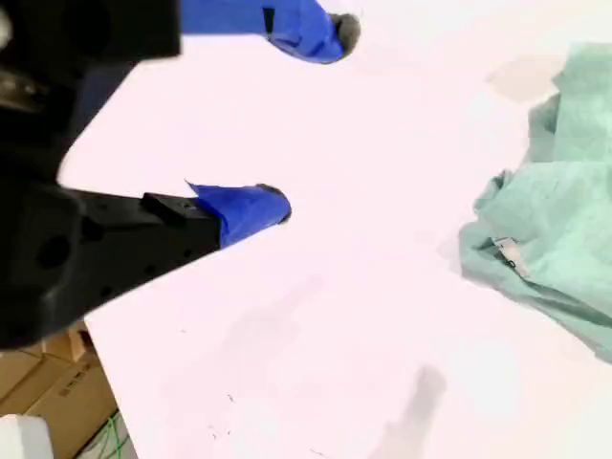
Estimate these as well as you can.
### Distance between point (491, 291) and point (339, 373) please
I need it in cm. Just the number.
11

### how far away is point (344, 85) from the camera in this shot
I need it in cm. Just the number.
32

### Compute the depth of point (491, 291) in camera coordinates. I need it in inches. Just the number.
8

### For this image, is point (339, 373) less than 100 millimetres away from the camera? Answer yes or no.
No.

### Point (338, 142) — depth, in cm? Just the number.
31

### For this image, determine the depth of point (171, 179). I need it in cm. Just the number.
47

